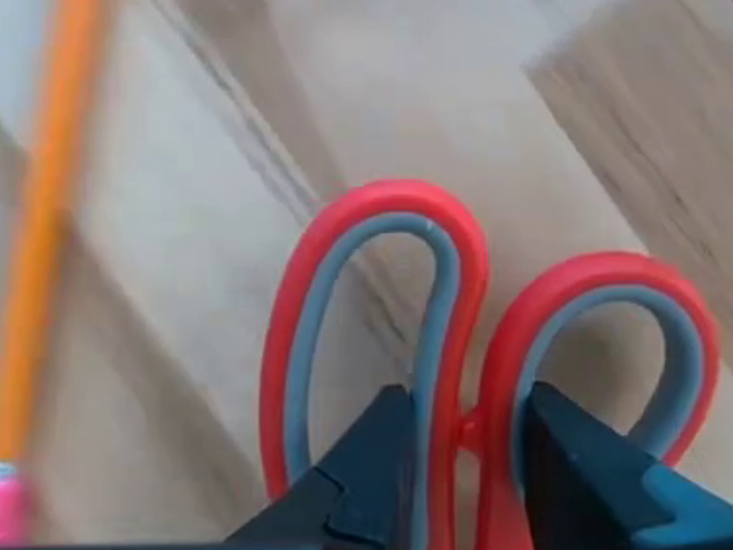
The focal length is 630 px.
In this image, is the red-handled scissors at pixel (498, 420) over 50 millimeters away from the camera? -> yes
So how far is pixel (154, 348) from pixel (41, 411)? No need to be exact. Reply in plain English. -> Best guess: 31 millimeters.
